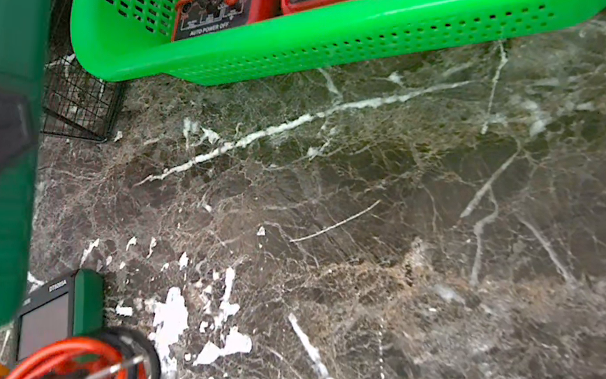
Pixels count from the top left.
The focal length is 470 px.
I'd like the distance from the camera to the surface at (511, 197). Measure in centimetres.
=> ~25.9 centimetres.
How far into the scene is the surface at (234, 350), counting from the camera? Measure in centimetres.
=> ~31.8 centimetres.
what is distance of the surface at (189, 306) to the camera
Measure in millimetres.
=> ~344 millimetres.
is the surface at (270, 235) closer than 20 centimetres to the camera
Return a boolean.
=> False
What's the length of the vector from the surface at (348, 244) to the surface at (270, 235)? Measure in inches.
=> ~2.3 inches.
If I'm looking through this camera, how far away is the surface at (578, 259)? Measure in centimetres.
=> ~23.8 centimetres.
